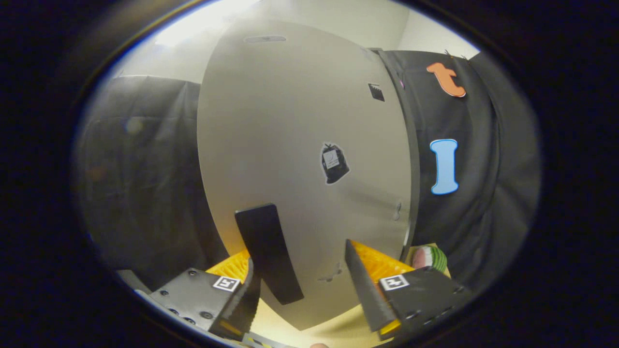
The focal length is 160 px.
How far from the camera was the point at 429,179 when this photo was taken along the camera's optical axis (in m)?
0.615

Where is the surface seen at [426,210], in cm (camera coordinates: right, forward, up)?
(59.2, 65.9, -18.1)

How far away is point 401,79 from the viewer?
1.666 ft

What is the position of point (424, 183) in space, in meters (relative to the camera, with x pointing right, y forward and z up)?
(0.542, 0.633, -0.018)

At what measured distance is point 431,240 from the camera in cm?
67.6

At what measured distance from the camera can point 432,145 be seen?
0.565 metres

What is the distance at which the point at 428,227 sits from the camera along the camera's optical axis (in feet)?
2.206

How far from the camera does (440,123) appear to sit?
50.5 centimetres

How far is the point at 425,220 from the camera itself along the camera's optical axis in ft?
2.212

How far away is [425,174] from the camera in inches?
24.41

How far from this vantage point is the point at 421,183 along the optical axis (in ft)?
2.108
